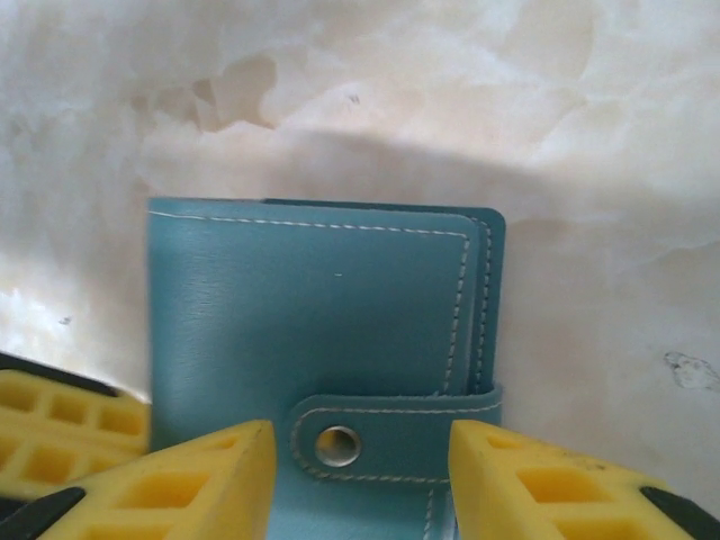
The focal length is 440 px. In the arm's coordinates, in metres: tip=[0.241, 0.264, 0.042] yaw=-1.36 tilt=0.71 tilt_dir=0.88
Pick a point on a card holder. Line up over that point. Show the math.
Card holder: pixel (335, 321)
Going straight down, the gripper lands at: (373, 436)
Error right in the picture ~ -0.006 m
Error up in the picture ~ 0.026 m
Picture right, in the arm's axes = (cos(yaw), sin(yaw)) = (cos(-1.36), sin(-1.36)) = (0.209, -0.978)
Picture up, in the arm's axes = (-sin(yaw), cos(yaw)) = (0.978, 0.209)
Move = error right * picture right + error up * picture up = -0.006 * (0.209, -0.978) + 0.026 * (0.978, 0.209) = (0.024, 0.011) m
New position = tip + move = (0.241, 0.264) + (0.024, 0.011) = (0.265, 0.275) m
Distance to move = sqrt(0.024**2 + 0.011**2) = 0.026 m
Lined up before the move (within 0.02 m)? 0.026 >= 0.02, so no
